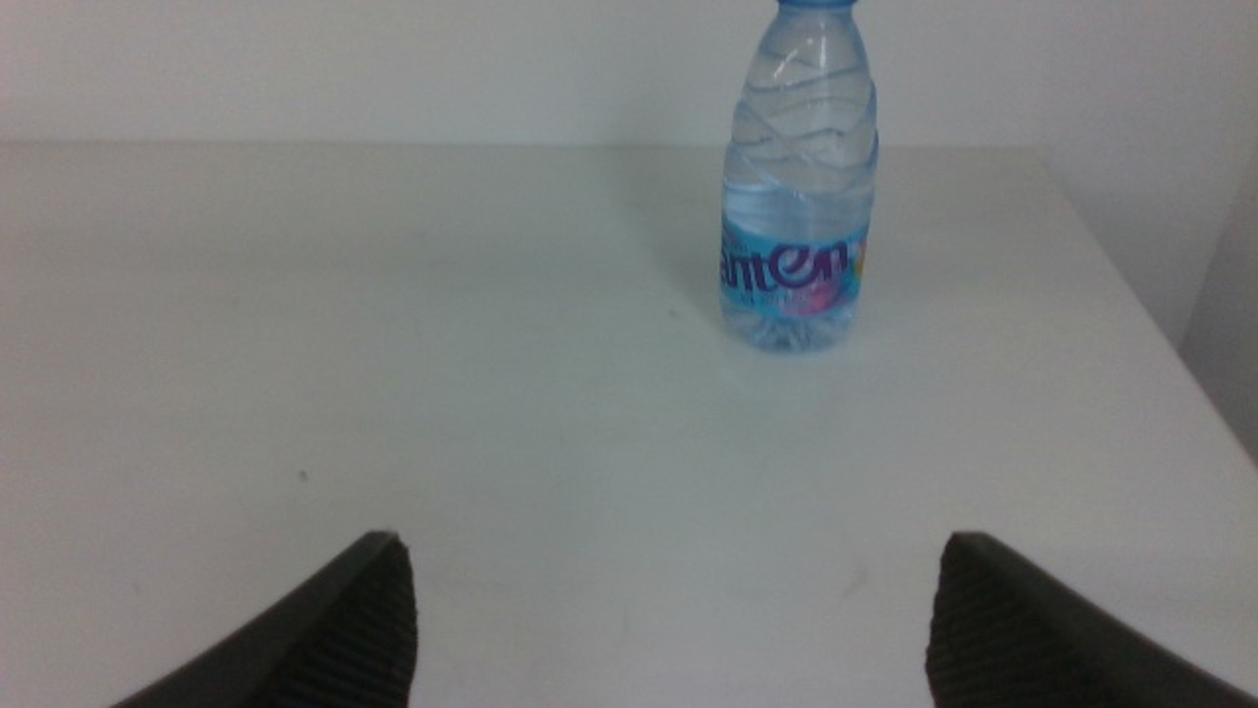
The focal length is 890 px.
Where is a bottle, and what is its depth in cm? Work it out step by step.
Position in the image: (800, 154)
Edges: (724, 172), (873, 178)
Apparent size = √((873 - 724)² + (178 - 172)²) = 149 px
Real size ≈ 6.2 cm
Depth = focal length × real size / apparent size = 890 × 6.2 / 149 = 37.0 cm
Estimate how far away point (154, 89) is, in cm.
63.0
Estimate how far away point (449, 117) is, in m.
0.622
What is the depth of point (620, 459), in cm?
35.5
